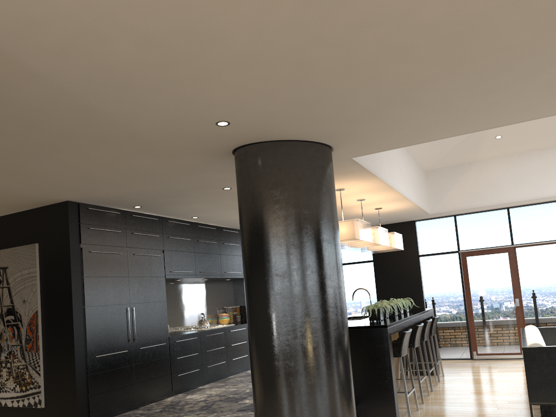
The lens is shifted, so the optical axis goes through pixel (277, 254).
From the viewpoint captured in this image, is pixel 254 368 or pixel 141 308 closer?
pixel 254 368

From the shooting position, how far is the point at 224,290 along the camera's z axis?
928cm

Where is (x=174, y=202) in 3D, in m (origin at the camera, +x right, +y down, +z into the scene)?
(-1.30, -0.65, 6.00)

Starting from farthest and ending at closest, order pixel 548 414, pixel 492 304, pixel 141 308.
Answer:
pixel 492 304
pixel 141 308
pixel 548 414

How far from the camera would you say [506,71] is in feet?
9.82

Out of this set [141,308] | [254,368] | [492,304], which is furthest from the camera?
[492,304]

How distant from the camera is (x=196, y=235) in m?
7.50

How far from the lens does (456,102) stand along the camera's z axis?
344 centimetres

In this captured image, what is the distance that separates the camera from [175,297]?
7.93m

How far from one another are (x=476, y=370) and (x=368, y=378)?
139 inches

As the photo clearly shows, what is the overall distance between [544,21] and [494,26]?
0.25m

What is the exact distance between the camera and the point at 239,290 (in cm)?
950

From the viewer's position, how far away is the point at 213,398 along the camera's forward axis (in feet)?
20.4

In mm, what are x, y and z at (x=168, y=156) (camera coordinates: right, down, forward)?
(-943, -843, 4111)

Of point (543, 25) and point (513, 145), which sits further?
point (513, 145)

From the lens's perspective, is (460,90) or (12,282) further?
(12,282)

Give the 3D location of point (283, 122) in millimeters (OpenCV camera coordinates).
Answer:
(38, -974, 3553)

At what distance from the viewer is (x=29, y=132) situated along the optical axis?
333 centimetres

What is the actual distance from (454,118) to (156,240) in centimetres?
429

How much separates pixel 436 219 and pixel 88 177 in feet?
22.5

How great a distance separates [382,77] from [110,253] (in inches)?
162

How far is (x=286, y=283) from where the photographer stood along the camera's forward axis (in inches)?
151

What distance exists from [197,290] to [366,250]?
10.1 feet
